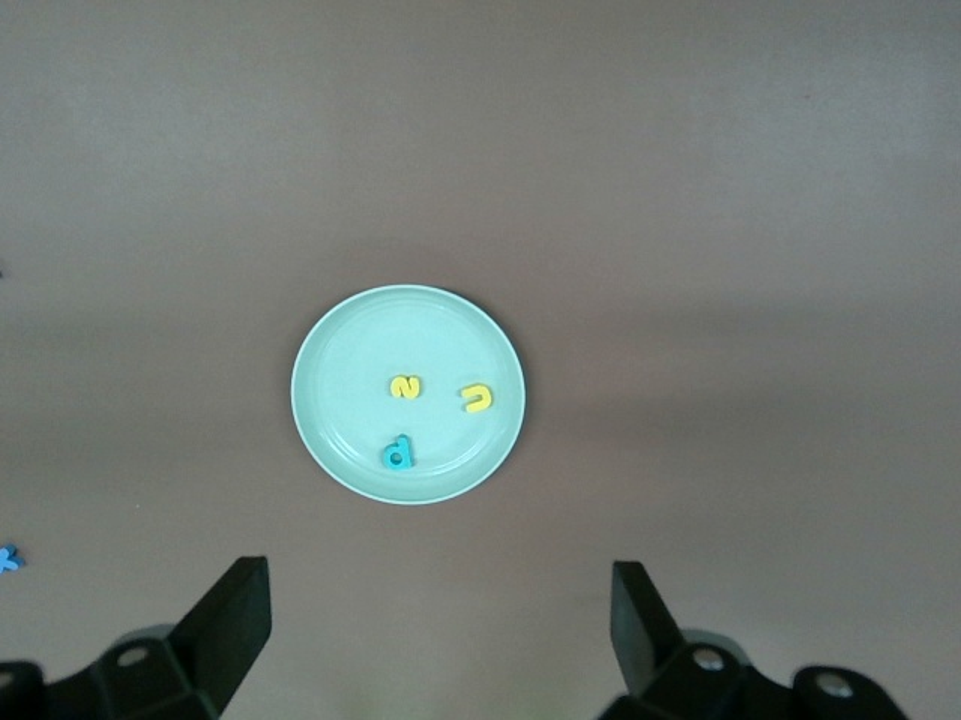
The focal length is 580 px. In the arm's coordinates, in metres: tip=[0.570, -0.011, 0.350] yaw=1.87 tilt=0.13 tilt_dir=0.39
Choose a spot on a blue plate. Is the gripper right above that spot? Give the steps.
Blue plate: at (409, 381)
Spot straight below the gripper: (462, 334)
Gap right in the image: about -0.047 m
Gap up in the image: about -0.042 m
Image right, in the arm's axes = (cos(yaw), sin(yaw)) = (cos(1.87), sin(1.87)) = (-0.295, 0.956)
Image up, in the arm's axes = (-sin(yaw), cos(yaw)) = (-0.956, -0.295)
Move = gap right * image right + gap up * image up = -0.047 * (-0.295, 0.956) + (-0.042) * (-0.956, -0.295) = (0.054, -0.033) m
Goal = tip + move = (0.570, -0.011) + (0.054, -0.033) = (0.624, -0.044) m
Length of the move = sqrt(0.054^2 + (-0.033)^2) = 0.063 m
Lined up (within 0.02 m)? 0.063 >= 0.02, so no
